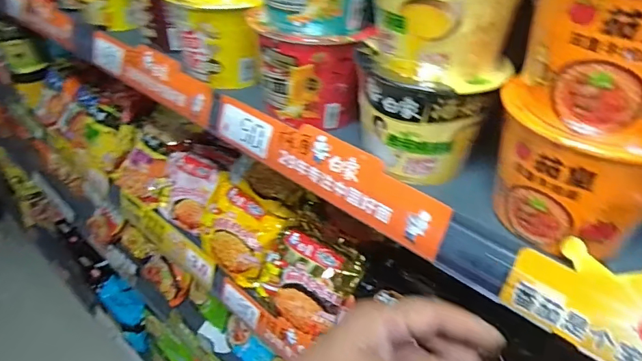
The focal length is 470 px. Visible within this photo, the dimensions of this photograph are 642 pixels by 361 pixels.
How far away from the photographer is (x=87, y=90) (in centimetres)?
115.6

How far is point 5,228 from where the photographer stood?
2359 mm

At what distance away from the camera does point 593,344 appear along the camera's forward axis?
355mm

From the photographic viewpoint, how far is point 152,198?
36.35 inches

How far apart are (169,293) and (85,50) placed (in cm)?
65.1

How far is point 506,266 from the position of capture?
0.388 meters

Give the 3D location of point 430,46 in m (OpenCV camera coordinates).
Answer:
(0.085, -0.105, 0.366)

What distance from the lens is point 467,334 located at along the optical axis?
0.299 meters

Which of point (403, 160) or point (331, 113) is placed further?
point (331, 113)

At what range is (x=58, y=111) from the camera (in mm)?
1210

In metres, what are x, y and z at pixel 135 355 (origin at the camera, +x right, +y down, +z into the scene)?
(-0.622, 0.582, 1.577)

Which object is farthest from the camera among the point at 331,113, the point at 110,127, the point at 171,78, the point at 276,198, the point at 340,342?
the point at 110,127

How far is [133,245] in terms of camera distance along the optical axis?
1274mm

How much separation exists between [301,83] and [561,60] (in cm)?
24.5

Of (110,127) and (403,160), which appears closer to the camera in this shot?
(403,160)

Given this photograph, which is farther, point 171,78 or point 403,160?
point 171,78

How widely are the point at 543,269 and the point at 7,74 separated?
1454mm

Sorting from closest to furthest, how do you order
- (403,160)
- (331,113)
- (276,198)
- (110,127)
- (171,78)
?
(403,160) → (331,113) → (171,78) → (276,198) → (110,127)

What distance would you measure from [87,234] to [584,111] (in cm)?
135.1

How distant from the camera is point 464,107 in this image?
0.388 m

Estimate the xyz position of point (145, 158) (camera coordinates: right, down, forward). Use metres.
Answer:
(-0.375, -0.048, 0.982)

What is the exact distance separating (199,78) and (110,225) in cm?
86.4

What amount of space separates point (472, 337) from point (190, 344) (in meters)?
0.974
